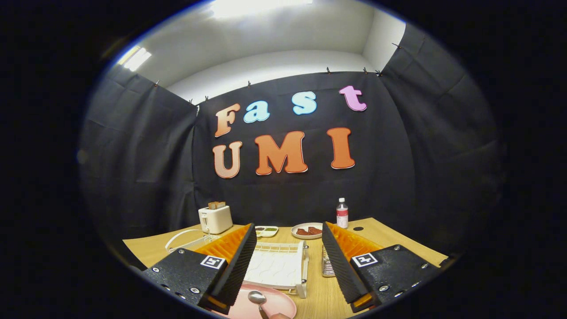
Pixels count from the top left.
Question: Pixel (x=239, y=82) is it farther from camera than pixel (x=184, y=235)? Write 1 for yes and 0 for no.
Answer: 1

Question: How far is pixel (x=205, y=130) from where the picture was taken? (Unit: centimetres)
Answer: 108 cm

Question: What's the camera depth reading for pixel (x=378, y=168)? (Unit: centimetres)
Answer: 80 cm

